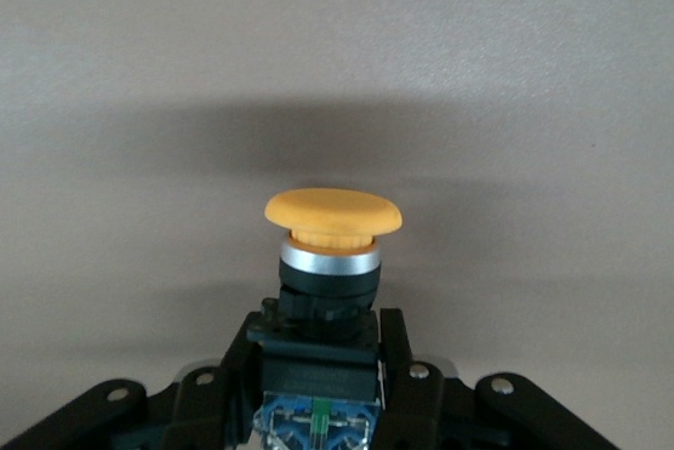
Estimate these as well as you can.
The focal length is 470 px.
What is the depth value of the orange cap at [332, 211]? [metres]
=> 0.131 m
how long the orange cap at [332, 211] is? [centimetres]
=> 4.1 cm
